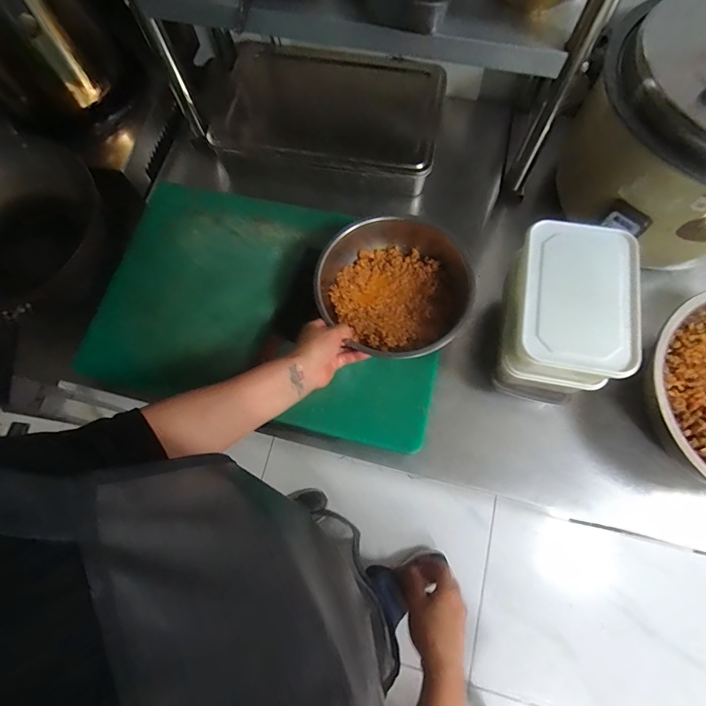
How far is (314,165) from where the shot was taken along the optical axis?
2.511 ft

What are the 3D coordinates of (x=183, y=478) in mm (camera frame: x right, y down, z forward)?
(-114, 84, 271)

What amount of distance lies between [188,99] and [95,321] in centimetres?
47.1

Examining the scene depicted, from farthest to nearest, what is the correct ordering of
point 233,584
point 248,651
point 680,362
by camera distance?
point 680,362 → point 233,584 → point 248,651

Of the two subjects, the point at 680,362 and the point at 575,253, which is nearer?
the point at 575,253

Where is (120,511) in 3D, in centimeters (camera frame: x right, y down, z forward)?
(-13.1, 9.0, 22.9)

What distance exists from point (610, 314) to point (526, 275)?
0.12 metres

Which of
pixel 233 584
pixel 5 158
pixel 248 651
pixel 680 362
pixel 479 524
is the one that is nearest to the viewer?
pixel 248 651

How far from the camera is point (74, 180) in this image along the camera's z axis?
2.588ft

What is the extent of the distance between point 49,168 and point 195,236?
0.31m

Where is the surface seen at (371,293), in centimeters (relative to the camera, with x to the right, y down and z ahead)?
(3.3, -10.4, 70.9)

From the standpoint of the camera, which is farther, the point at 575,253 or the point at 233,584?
the point at 575,253

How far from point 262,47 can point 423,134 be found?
411 millimetres

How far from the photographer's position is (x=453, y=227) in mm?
1097

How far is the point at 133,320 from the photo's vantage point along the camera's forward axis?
2.293 ft

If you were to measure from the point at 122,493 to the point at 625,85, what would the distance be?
807 millimetres

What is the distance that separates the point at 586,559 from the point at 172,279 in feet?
5.43

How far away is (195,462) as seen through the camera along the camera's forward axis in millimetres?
286

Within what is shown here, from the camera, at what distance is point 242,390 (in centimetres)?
48.2

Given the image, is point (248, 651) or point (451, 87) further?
point (451, 87)

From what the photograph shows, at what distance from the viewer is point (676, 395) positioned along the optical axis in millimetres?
633

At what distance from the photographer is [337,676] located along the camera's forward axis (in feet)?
0.88

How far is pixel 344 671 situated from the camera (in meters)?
0.28
